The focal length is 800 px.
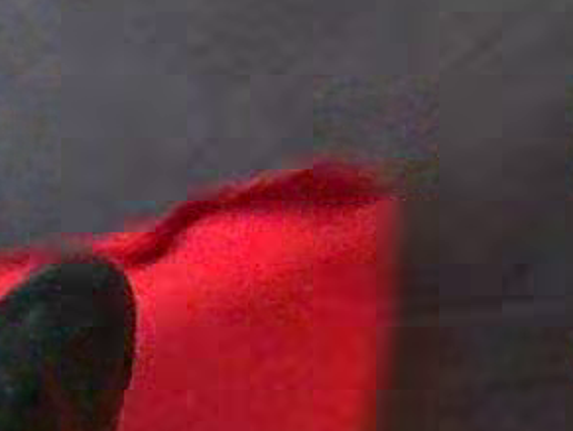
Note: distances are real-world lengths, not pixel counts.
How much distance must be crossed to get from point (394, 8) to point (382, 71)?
0.016 metres

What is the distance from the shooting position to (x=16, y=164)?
8.47 inches

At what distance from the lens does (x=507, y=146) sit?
173 millimetres

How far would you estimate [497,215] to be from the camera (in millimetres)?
175

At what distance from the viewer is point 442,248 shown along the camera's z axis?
0.179m

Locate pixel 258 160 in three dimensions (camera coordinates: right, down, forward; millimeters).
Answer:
(-7, -13, 189)

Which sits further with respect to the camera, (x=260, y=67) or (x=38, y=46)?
(x=38, y=46)

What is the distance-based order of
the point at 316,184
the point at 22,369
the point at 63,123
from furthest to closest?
the point at 63,123 > the point at 316,184 > the point at 22,369

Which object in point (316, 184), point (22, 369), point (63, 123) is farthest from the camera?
point (63, 123)

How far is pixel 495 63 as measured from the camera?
0.176m

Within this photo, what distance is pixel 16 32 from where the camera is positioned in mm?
235

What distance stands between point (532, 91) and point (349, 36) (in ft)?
0.147

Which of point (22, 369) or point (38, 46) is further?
point (38, 46)

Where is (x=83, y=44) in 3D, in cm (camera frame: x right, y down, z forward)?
(-5.5, -4.6, 22.1)

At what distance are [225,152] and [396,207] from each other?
44mm

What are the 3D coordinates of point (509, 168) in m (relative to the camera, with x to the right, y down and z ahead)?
(0.049, -0.010, 0.173)

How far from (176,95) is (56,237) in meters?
0.047

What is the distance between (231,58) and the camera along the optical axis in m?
0.200

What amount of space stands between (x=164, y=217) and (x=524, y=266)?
0.082m

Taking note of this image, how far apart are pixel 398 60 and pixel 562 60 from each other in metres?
0.036

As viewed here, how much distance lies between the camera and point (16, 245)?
20.7 cm

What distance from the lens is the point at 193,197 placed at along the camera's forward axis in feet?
0.628
